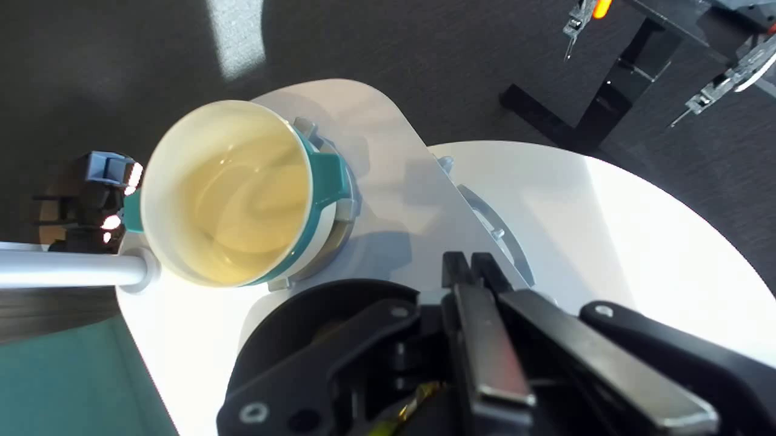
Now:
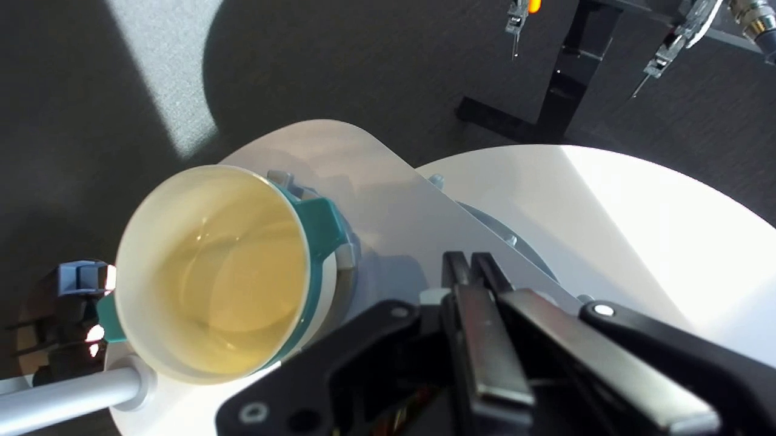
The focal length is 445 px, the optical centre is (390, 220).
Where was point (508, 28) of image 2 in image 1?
[566, 29]
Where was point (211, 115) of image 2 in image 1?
[262, 43]
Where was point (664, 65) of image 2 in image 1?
[707, 103]
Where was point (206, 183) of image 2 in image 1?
[238, 115]
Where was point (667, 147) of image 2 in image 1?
[699, 184]
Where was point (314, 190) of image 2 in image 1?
[333, 144]
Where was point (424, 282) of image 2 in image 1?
[408, 250]
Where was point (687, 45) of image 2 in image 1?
[736, 88]
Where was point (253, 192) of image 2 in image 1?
[277, 133]
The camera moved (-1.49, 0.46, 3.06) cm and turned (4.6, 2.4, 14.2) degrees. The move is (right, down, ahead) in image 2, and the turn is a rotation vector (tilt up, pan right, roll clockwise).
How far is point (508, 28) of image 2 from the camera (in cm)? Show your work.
Match in image 1: (566, 29)
Lens distortion: small
Without the rotation = (566, 29) rotated by (-4.6, -2.4, -14.2) degrees = (494, 39)
Shift in x = 494 - 508 = -14 px
Pixels from centre = 494 - 390 = 104 px
Depth = (focal length * move right - pixels from centre * move ahead) / shift = (445 * (-1.49) - 104 * 3.06) / (-14) = (-663.05 - 318.24) / (-14) = -981.29 / (-14) = 70.1 cm
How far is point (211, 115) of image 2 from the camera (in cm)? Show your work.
Match in image 1: (262, 43)
Lens distortion: small
Without the rotation = (262, 43) rotated by (-4.6, -2.4, -14.2) degrees = (210, 119)
Shift in y = 119 - 115 = 4 px, too small to triangulate
Depth ~ 178.2 cm
